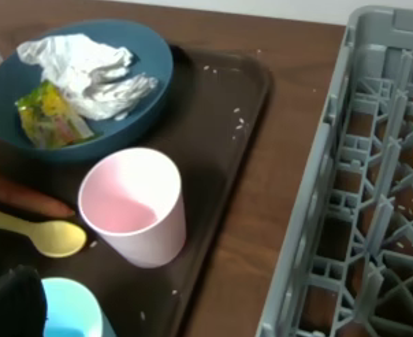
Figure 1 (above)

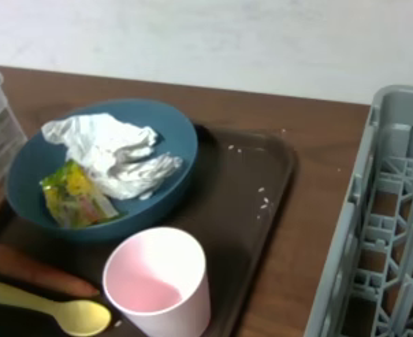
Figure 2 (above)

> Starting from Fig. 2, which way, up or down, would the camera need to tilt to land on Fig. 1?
Down
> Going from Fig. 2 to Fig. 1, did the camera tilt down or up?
Down
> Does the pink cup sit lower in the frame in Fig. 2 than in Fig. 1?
Yes
